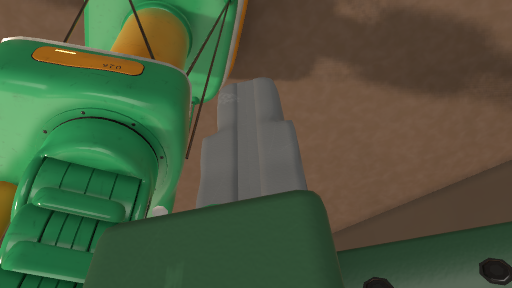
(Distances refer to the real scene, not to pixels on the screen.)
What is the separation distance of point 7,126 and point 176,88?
0.798 feet

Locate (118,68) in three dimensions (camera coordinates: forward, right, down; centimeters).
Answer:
(62.7, -20.2, -11.1)

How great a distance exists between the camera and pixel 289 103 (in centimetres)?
162.4

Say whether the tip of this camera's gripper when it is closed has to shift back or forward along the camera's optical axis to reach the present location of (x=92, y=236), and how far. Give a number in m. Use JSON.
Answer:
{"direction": "forward", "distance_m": 0.334}

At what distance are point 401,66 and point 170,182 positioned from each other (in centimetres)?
113.7

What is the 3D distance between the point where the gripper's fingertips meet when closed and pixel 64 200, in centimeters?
42.0

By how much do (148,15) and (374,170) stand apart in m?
1.21

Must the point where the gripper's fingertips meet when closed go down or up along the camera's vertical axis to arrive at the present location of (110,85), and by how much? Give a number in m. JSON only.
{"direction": "up", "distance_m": 0.070}

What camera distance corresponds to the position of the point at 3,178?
667 mm

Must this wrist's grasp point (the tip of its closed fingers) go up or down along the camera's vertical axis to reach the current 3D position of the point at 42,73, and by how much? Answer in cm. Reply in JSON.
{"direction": "up", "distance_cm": 8.5}

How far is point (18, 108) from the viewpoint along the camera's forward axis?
1.931 feet

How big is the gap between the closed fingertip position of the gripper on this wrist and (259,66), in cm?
139.2

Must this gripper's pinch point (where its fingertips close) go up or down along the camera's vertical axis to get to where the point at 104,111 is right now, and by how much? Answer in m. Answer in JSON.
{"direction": "up", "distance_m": 0.033}

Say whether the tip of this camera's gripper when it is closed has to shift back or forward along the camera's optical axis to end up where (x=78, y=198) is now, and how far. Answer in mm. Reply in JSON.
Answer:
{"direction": "forward", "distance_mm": 355}

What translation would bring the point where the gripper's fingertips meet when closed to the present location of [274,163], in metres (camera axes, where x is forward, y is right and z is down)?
(-0.048, 0.006, 0.017)

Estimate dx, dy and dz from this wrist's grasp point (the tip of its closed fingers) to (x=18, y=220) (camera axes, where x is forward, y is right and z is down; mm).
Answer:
(310, -259, 95)

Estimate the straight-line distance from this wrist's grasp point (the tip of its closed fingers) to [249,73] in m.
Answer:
1.40

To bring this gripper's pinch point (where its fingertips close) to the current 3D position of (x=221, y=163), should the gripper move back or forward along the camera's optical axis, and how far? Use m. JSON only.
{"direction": "back", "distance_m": 0.043}

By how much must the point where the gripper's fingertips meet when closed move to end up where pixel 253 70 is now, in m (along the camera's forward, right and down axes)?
(1.376, -0.008, -0.252)

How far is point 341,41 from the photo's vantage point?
58.02 inches
